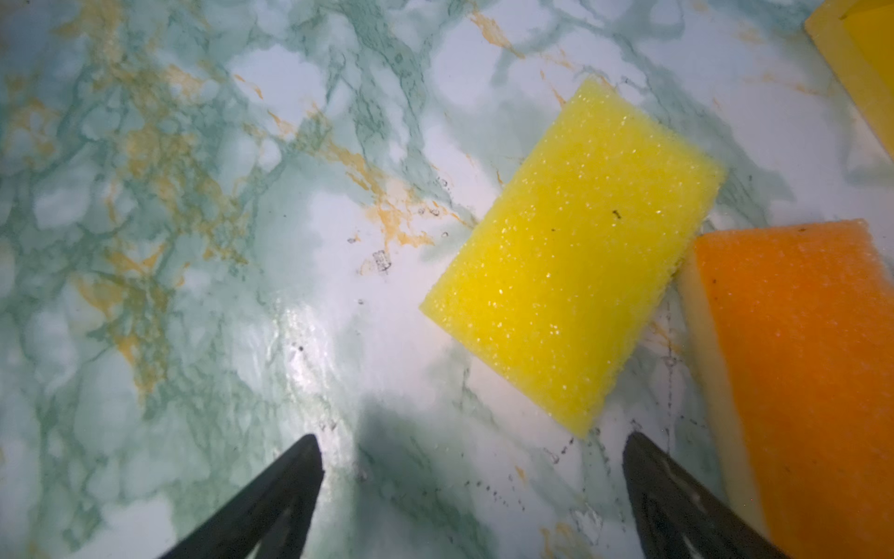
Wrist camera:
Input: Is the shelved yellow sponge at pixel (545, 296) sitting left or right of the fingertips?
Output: Right!
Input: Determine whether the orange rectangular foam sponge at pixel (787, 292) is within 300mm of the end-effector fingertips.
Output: Yes
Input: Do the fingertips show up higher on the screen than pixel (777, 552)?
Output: Yes.
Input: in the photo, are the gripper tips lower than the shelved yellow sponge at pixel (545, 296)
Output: Yes.
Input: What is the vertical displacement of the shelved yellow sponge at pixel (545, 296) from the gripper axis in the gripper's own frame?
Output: 31mm up.
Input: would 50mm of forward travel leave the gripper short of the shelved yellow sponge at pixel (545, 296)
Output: No
